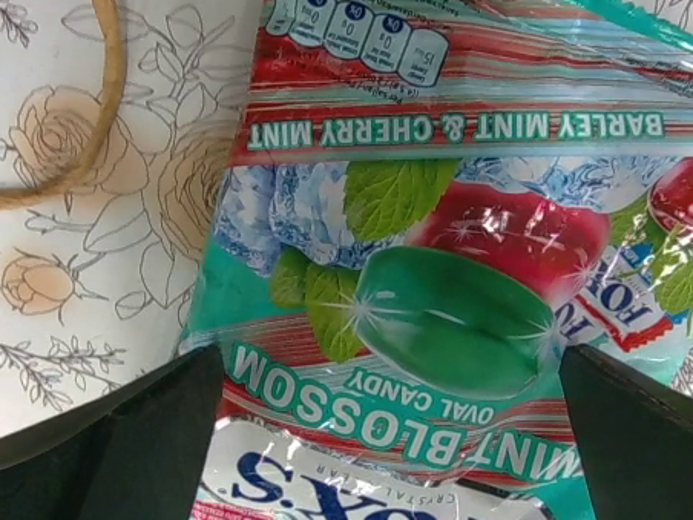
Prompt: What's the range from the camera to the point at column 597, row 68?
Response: 12.7 cm

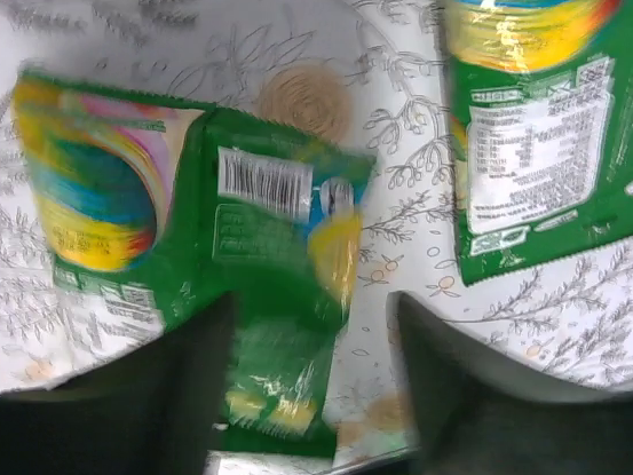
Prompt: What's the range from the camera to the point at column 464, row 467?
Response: 7.5 cm

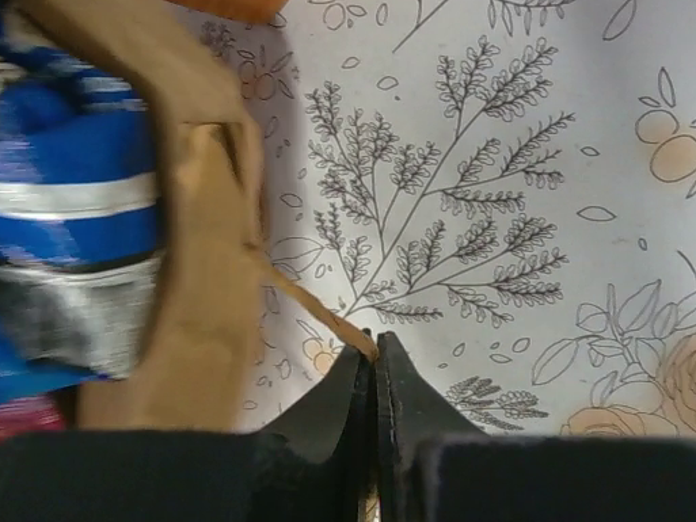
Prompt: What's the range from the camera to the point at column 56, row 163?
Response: 14.3 cm

